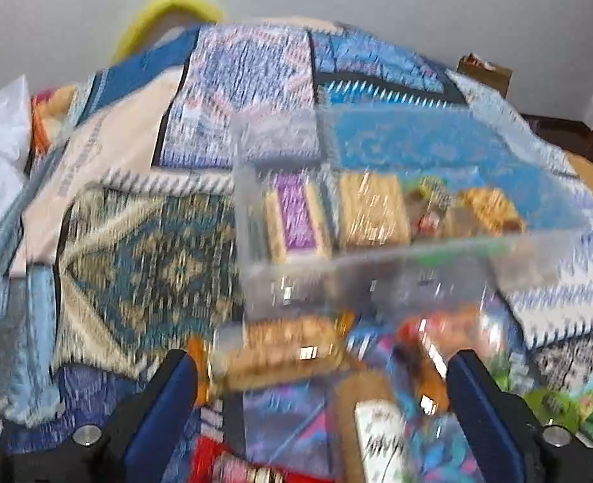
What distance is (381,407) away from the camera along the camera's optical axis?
0.18 metres

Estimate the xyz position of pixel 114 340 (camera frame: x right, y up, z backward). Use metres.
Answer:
(-0.127, -0.067, -0.247)

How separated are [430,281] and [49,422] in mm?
279

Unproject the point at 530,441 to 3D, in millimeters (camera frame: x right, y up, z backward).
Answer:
(48, -42, -64)

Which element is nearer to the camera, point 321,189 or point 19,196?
point 321,189

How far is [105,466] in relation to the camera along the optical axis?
6.4 cm

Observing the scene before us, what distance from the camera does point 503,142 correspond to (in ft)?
1.40

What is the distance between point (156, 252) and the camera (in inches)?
12.35

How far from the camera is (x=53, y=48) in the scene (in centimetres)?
107.4

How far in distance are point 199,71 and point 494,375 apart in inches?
17.79

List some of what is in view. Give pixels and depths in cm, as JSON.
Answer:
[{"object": "white label", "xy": [381, 454], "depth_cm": 15.6}]

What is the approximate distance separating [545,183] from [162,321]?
41.0 cm

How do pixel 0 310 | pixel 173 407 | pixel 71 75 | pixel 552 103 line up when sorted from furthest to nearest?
pixel 552 103 → pixel 71 75 → pixel 0 310 → pixel 173 407

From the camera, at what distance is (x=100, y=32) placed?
1.09m

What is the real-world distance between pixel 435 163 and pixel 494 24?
4.651 ft

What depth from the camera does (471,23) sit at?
4.297 ft

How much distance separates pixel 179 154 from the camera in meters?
0.38

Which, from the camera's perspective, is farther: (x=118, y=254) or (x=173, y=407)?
(x=118, y=254)
